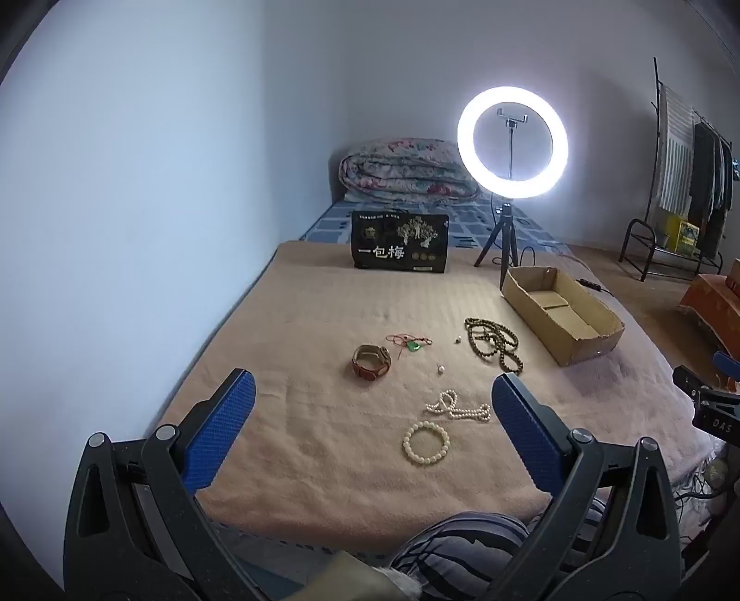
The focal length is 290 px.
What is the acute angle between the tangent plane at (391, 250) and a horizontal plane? 76 degrees
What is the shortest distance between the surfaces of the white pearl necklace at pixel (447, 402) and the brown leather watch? 79 millimetres
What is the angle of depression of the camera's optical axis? 35 degrees
